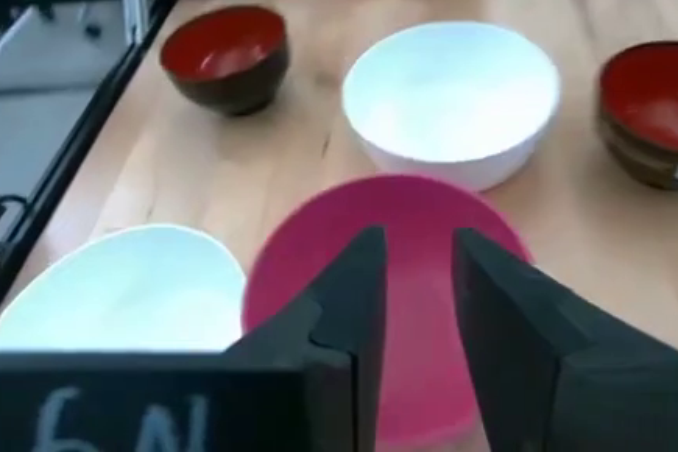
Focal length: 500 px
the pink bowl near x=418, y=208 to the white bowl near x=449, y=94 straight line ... 17.2 centimeters
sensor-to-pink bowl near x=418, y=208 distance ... 31.0 centimeters
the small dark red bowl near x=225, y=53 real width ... 11.2 centimeters
